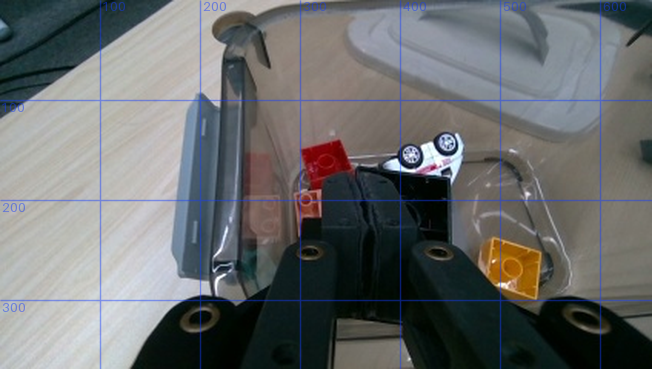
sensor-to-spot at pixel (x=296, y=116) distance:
29.6 centimeters
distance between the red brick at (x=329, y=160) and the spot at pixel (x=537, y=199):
16.7 centimeters
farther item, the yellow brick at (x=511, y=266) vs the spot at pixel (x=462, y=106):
The spot at pixel (x=462, y=106)
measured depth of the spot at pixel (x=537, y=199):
26.2 centimeters
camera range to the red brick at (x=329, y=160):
24.8 centimeters
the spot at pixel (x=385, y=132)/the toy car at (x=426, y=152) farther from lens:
The spot at pixel (x=385, y=132)
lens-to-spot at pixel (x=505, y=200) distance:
26.1 centimeters
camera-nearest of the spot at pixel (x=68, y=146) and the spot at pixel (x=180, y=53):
The spot at pixel (x=68, y=146)
